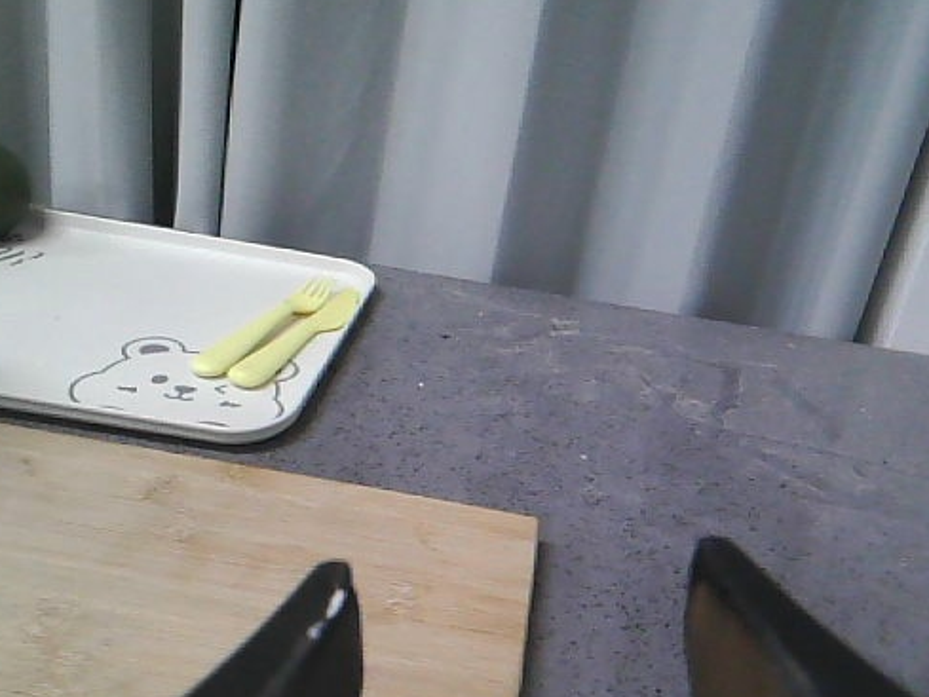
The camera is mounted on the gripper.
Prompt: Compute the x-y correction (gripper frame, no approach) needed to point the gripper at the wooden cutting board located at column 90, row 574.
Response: 6.7 inches to the left; 5.4 inches down

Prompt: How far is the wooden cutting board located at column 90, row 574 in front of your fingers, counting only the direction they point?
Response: 8.6 inches

